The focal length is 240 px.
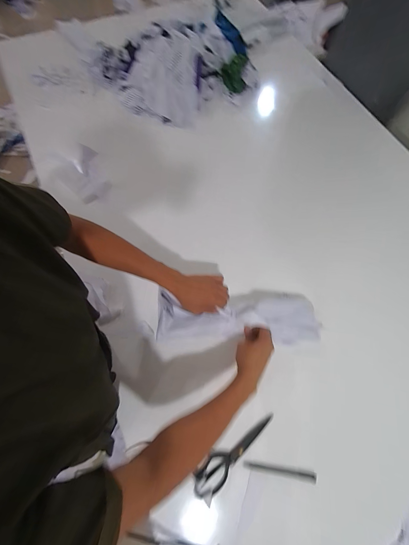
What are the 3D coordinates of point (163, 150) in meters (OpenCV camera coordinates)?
(-0.160, -0.476, 0.936)

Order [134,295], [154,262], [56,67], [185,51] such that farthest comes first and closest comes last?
[56,67], [185,51], [134,295], [154,262]

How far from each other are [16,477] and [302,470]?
0.580m

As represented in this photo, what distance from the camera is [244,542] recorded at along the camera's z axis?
1.655 feet

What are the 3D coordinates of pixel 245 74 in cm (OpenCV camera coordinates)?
(16.7, -80.5, 97.5)

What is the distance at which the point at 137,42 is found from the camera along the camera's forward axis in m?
1.014

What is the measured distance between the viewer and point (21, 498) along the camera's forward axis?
0.628ft

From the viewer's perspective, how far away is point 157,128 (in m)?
0.905

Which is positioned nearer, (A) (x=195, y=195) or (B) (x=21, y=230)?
(B) (x=21, y=230)

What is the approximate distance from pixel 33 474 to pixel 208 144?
3.082 ft

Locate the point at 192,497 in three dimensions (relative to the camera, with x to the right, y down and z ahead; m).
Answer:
(-0.026, 0.509, 0.544)

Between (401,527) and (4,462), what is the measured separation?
0.761 meters

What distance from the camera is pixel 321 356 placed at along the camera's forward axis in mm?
611

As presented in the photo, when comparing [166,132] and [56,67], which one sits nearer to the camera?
[166,132]

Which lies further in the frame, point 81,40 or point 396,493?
point 81,40

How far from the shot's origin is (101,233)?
1.548 feet

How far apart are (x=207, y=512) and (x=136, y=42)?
1609 millimetres

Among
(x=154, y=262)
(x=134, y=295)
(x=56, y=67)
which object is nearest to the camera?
(x=154, y=262)

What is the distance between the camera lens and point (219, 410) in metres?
0.436

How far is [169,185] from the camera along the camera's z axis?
102.0 centimetres

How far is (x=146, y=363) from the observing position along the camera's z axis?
60.9 centimetres

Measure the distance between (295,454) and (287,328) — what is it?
0.927 ft

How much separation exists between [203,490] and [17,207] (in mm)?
628
